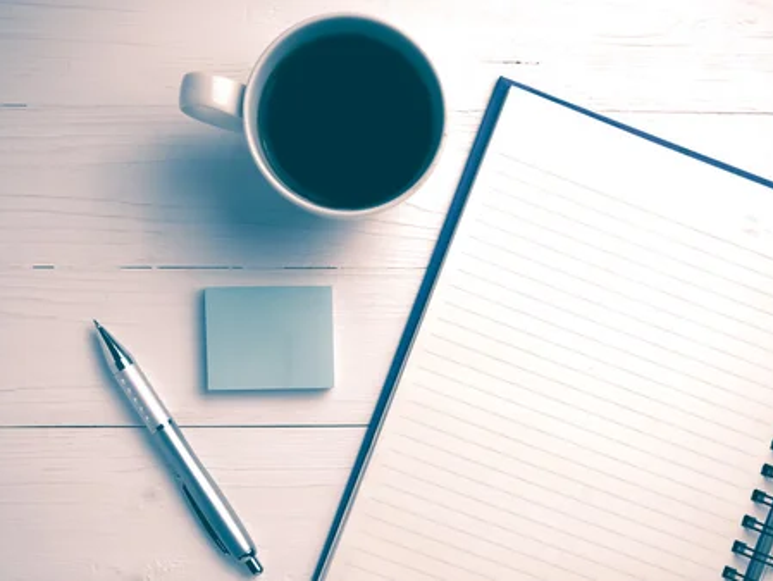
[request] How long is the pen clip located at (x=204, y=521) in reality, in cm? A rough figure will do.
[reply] 4 centimetres
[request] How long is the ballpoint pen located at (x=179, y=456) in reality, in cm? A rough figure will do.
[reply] 14 centimetres
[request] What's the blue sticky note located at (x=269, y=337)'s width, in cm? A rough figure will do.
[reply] 6 centimetres
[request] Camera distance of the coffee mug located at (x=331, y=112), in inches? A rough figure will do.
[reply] 20 inches
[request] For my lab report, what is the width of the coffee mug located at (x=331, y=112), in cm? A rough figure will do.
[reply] 9 centimetres
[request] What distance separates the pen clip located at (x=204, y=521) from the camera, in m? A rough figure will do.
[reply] 0.54 metres
